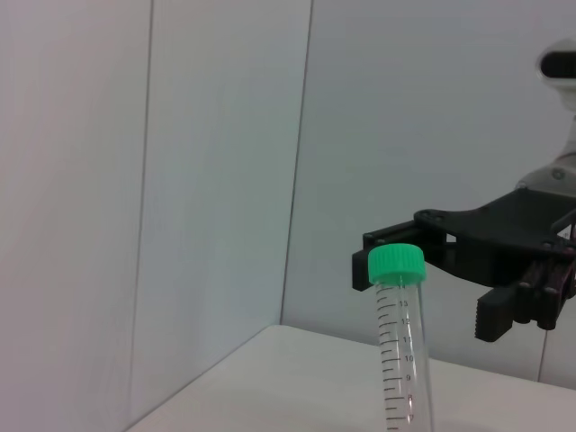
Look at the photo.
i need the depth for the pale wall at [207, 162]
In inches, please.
23.8

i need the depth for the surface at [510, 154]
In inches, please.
30.1

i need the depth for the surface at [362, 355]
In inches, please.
31.3

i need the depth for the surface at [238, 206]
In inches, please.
27.3

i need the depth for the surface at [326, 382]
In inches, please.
27.4

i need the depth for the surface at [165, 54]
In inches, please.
19.8

